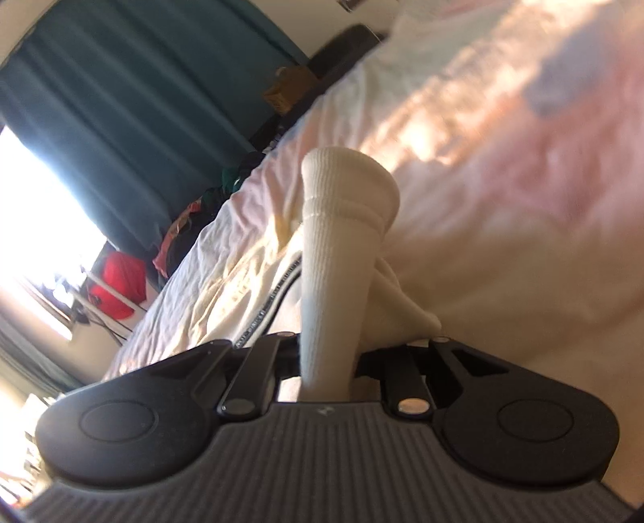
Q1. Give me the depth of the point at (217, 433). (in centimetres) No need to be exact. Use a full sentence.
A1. From the lens, the point at (217, 433) is about 5 centimetres away.

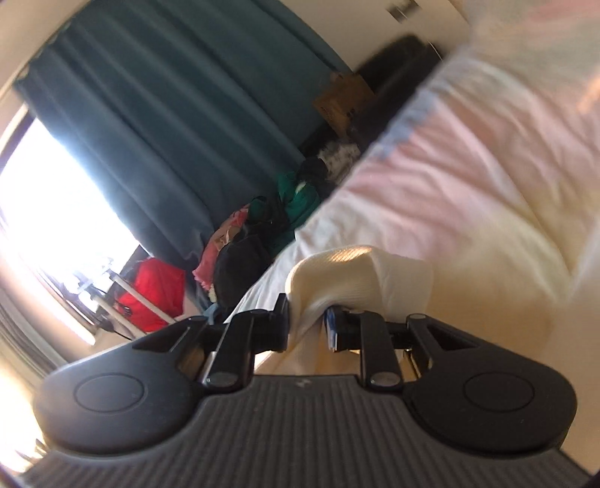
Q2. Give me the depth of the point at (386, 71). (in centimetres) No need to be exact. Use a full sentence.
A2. From the lens, the point at (386, 71) is about 121 centimetres away.

